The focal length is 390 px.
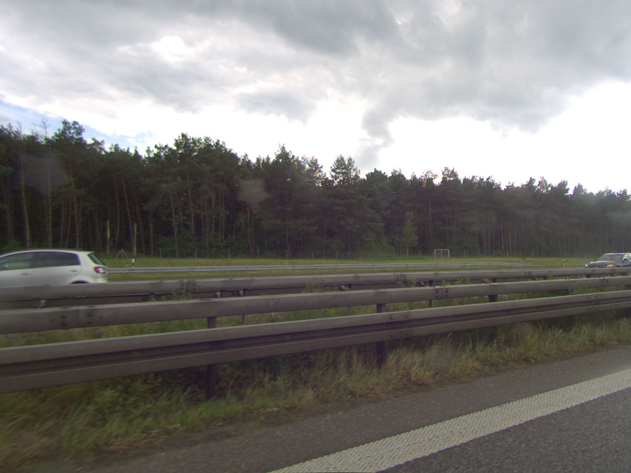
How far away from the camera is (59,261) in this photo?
11.5 m

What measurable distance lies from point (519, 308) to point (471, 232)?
65.1 m

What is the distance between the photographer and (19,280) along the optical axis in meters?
5.17

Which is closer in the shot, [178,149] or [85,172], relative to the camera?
[85,172]

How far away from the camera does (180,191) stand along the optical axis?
56.4 meters

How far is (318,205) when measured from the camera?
5363cm

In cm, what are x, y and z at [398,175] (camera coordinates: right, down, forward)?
(1521, -1074, 7024)

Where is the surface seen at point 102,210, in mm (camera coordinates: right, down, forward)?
(-27270, -3259, 52062)

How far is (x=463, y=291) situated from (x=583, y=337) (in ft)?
6.40

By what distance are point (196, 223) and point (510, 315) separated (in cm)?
5781

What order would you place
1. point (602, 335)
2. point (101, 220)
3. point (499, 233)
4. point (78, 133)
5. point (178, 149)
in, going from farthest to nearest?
point (499, 233) → point (101, 220) → point (178, 149) → point (78, 133) → point (602, 335)

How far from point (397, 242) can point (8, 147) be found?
162 ft

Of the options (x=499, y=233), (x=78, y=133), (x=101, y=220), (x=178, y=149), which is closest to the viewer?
(x=78, y=133)

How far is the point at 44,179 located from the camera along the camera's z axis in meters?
46.1

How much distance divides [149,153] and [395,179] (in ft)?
131

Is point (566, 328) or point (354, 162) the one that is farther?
point (354, 162)

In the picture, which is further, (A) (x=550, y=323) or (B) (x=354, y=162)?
(B) (x=354, y=162)

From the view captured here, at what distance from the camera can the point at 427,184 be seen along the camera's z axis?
214 feet

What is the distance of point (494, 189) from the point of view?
67024 millimetres

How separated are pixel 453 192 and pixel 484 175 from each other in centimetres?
1073

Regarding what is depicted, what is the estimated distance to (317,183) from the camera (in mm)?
55312

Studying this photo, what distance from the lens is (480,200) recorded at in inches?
2558

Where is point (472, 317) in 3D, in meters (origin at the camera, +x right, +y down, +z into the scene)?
(2.05, 1.02, 4.93)
